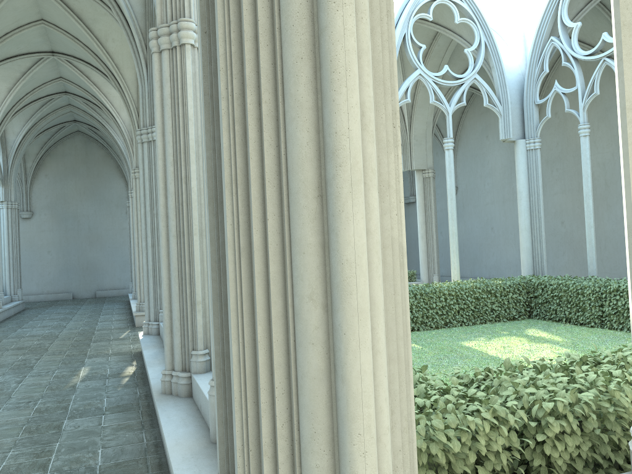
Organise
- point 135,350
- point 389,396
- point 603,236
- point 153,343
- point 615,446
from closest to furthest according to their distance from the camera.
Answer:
1. point 389,396
2. point 615,446
3. point 153,343
4. point 135,350
5. point 603,236

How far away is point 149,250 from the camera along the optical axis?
32.2 ft

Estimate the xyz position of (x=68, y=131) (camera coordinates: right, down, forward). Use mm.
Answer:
(-11249, -4777, 24845)

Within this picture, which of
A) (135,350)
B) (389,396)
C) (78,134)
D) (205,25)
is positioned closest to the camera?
(389,396)

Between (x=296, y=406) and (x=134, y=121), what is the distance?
13657 mm

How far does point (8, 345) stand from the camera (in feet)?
38.5

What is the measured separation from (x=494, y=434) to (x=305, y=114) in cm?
186

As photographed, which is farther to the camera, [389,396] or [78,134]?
[78,134]

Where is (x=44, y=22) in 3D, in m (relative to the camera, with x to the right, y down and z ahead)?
(-6.80, -5.36, 13.68)

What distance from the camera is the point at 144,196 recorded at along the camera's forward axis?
32.5 ft

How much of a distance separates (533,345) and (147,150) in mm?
7321

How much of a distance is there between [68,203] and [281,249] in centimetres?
2609

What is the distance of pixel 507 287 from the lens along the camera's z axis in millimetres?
11191

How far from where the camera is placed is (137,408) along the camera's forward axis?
632 cm

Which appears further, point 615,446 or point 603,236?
point 603,236

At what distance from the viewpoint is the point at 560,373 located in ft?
10.8

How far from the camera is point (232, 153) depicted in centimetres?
191

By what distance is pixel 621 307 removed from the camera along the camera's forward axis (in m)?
9.28

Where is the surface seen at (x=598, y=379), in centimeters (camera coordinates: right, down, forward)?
(161, 81, 311)

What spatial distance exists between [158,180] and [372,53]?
4.01 metres

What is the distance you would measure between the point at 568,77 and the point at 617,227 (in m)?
4.97

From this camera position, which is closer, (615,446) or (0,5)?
(615,446)

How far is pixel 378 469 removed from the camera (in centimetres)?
185
